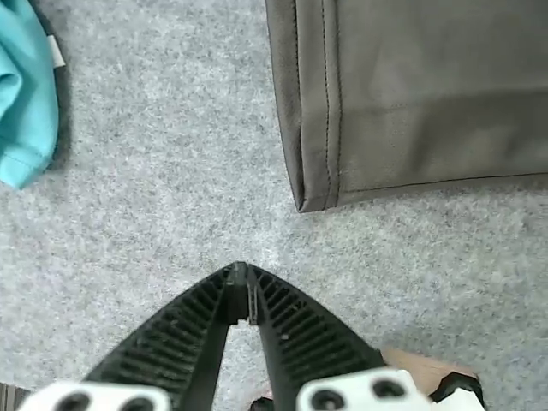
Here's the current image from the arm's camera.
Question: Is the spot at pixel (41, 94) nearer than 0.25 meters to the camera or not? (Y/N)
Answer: Y

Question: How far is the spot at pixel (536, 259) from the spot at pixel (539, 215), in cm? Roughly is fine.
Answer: roughly 2 centimeters

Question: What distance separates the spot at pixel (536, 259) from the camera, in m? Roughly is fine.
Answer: roughly 0.19 meters

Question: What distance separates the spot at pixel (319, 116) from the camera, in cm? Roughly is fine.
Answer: roughly 18 centimeters

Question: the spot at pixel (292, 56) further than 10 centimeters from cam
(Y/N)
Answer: Y

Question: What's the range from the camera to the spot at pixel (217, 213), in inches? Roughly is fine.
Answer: roughly 8 inches

